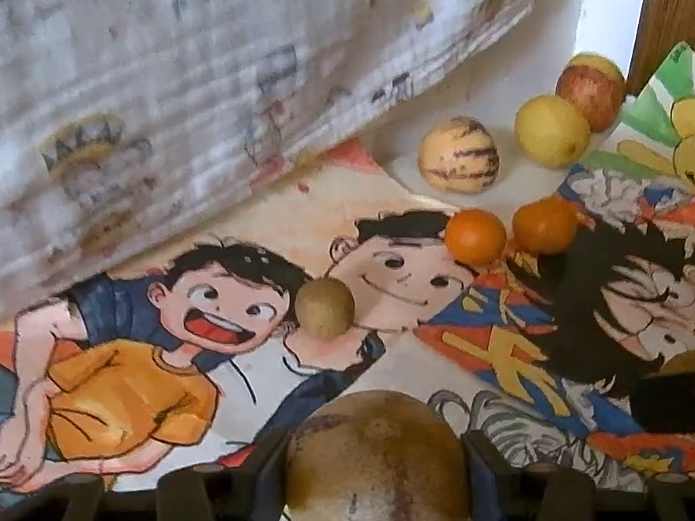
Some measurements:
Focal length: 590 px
> If a laser dot intended for the yellow fruit @ (552,129) fell on the large tan round fruit @ (377,467), would the dot be off to the left or right of where it should be?
[a] right
[b] left
[b] left
> Scanning the image column by column from left to right, which do you reach first, the large tan round fruit @ (377,467) or the yellow fruit @ (552,129)?
[a] the yellow fruit
[b] the large tan round fruit
[b] the large tan round fruit
> Does the yellow fruit @ (552,129) fail to be farther from the camera than the large tan round fruit @ (377,467)?
[a] yes
[b] no
[b] no
> If a photographer sorted just the large tan round fruit @ (377,467) and the yellow fruit @ (552,129) into near and far layers, would the yellow fruit @ (552,129) go in the foreground or the background?
[a] the foreground
[b] the background
[b] the background
> If you spun the picture half a turn, which of the large tan round fruit @ (377,467) or the striped round fruit @ (460,157) would sit lower in the frame?
[a] the large tan round fruit
[b] the striped round fruit
[b] the striped round fruit
> If you rotated this photo by 180 degrees, would the large tan round fruit @ (377,467) be the higher of the two, compared with the yellow fruit @ (552,129)?
[a] no
[b] yes
[b] yes
